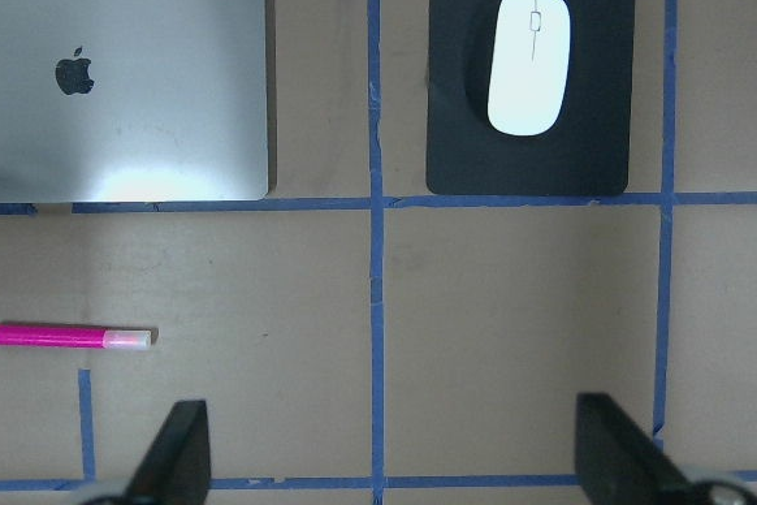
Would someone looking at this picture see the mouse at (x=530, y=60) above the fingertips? Yes.
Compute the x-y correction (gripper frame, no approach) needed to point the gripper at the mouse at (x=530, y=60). Move 5.2 inches to the right and 4.9 inches up.
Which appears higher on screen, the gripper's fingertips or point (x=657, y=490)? The gripper's fingertips are higher in the shot.
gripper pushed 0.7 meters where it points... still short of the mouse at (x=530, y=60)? no
